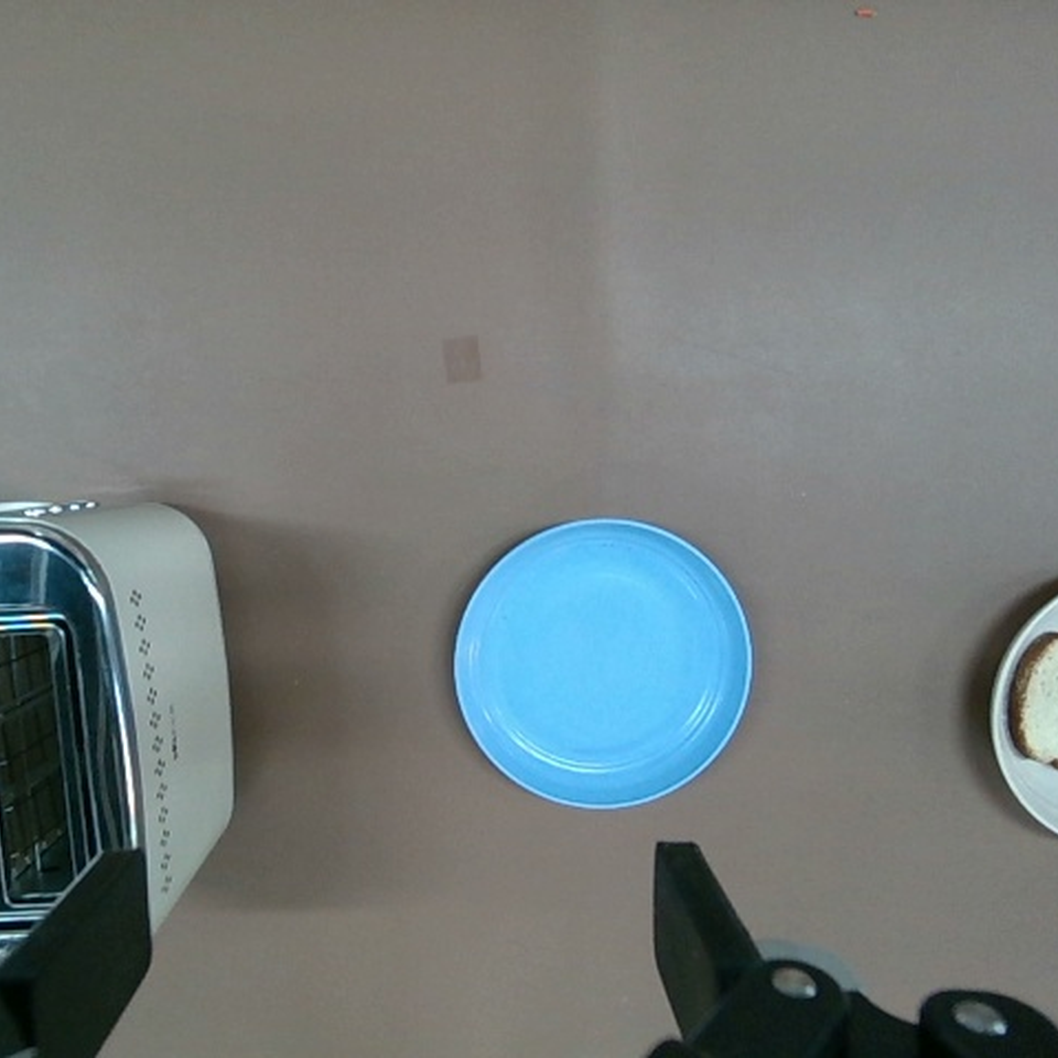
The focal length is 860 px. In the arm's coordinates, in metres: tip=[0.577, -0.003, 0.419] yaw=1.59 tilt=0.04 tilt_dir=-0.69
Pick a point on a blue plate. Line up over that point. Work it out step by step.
Blue plate: at (602, 651)
Going straight down, the gripper lands at: (463, 554)
Offset right in the picture ≈ 0.095 m
Offset up in the picture ≈ -0.068 m
Picture right, in the arm's axes = (cos(yaw), sin(yaw)) = (cos(1.59), sin(1.59)) = (-0.019, 1.000)
Picture up, in the arm's axes = (-sin(yaw), cos(yaw)) = (-1.000, -0.019)
Move = offset right × picture right + offset up × picture up = 0.095 × (-0.019, 1.000) + (-0.068) × (-1.000, -0.019) = (0.066, 0.096) m
New position = tip + move = (0.577, -0.003) + (0.066, 0.096) = (0.643, 0.093) m
Distance to move = √(0.066² + 0.096²) = 0.116 m
Already lined up (within 0.02 m)? 0.116 ≥ 0.02, so no
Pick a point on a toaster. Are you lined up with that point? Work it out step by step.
Toaster: at (73, 622)
Going straight down, the gripper lands at: (463, 554)
Offset right in the picture ≈ -0.184 m
Offset up in the picture ≈ -0.004 m
Picture right, in the arm's axes = (cos(yaw), sin(yaw)) = (cos(1.59), sin(1.59)) = (-0.019, 1.000)
Picture up, in the arm's axes = (-sin(yaw), cos(yaw)) = (-1.000, -0.019)
Move = offset right × picture right + offset up × picture up = -0.184 × (-0.019, 1.000) + (-0.004) × (-1.000, -0.019) = (0.007, -0.184) m
New position = tip + move = (0.577, -0.003) + (0.007, -0.184) = (0.584, -0.187) m
Distance to move = √(0.007² + (-0.184)²) = 0.184 m
Lined up (within 0.02 m)? 0.184 ≥ 0.02, so no
